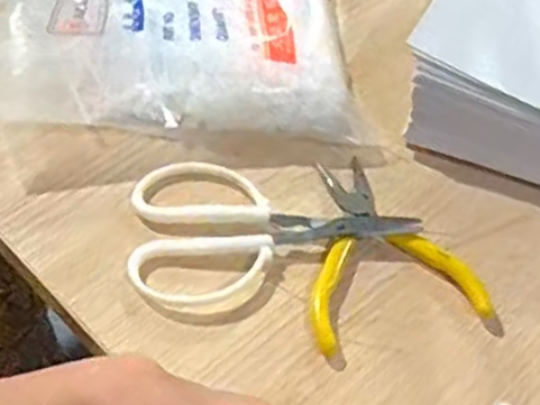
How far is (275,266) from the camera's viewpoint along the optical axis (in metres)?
0.39

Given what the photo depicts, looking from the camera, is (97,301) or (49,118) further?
(49,118)

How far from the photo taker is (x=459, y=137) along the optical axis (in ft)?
1.40

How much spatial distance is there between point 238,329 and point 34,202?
12.9cm

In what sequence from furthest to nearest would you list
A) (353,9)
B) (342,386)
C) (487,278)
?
(353,9)
(487,278)
(342,386)

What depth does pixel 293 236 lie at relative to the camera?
39.7 centimetres

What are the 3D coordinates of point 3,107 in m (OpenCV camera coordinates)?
(-0.146, -0.052, 0.430)

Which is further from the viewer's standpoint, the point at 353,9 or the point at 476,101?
the point at 353,9

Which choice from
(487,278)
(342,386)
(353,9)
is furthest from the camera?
(353,9)

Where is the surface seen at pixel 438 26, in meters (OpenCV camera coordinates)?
(0.090, -0.094, 0.428)

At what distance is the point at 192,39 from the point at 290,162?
0.09 m

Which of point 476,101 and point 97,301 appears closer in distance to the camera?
point 97,301

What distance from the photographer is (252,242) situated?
39.2 cm

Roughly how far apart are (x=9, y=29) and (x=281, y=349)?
0.24 m

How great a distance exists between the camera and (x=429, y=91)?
1.379 ft

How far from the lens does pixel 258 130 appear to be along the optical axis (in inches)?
16.96

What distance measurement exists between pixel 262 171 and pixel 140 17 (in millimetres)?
114

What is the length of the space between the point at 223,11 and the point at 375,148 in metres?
0.12

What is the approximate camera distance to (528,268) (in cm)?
40.4

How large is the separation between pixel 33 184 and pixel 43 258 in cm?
4.7

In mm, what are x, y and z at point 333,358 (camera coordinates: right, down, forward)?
(30, 73, 360)

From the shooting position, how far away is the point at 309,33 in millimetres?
460

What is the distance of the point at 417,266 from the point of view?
39.8 centimetres
